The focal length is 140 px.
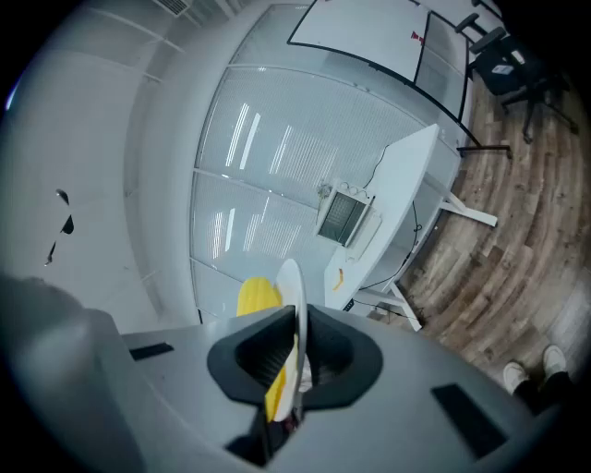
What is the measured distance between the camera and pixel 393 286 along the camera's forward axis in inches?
48.90

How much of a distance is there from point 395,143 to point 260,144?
3.337ft

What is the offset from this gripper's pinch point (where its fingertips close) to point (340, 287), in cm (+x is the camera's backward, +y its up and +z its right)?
(-71.9, -27.3, 28.0)

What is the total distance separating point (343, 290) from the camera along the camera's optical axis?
0.767 metres

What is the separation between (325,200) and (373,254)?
0.503m

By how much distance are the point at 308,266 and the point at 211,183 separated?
128.8 centimetres

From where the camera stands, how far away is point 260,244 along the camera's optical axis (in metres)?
1.366

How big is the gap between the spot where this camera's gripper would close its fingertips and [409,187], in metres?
0.671

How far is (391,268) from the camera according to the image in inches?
49.19

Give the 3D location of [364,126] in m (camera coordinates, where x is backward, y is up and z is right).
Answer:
(-0.859, 0.861, 0.527)

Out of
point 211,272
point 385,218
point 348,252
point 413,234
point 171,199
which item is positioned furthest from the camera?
point 211,272

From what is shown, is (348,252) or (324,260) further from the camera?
(324,260)

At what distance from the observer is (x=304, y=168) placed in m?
1.061

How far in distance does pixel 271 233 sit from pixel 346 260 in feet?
2.403

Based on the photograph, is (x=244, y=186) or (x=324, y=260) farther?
(x=324, y=260)

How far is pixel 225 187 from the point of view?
3.913 ft

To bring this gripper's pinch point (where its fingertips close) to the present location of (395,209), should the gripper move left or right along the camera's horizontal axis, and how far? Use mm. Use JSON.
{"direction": "right", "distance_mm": 456}

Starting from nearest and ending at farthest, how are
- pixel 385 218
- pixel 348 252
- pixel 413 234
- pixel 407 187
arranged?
pixel 407 187 → pixel 385 218 → pixel 348 252 → pixel 413 234

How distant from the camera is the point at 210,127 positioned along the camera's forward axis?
0.995m

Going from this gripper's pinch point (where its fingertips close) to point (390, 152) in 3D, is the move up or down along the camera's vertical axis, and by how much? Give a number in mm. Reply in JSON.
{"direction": "up", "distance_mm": 615}

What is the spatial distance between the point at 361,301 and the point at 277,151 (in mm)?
1668

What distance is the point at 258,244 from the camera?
4.496 feet

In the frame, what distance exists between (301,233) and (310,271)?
0.422 m

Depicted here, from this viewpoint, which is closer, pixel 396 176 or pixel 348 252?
pixel 396 176

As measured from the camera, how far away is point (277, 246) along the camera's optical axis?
1348mm

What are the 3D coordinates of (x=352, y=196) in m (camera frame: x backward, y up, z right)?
(-0.807, 0.245, 0.341)

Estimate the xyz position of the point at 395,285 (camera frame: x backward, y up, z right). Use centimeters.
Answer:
(-123.6, -52.4, 103.5)
